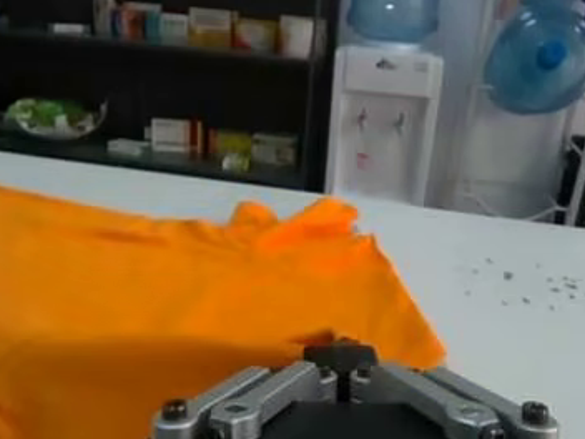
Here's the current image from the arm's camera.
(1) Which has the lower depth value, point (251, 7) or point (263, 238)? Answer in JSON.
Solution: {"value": "point (263, 238)"}
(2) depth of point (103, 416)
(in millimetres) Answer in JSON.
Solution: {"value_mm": 249}
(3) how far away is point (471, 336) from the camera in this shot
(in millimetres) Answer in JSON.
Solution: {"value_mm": 401}
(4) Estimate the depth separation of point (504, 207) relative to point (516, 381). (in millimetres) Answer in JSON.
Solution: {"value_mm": 1580}
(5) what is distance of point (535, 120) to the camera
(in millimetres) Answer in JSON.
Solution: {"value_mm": 1815}
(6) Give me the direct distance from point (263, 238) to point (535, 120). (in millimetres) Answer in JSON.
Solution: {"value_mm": 1595}
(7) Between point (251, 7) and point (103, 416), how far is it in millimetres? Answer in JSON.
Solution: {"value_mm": 1827}
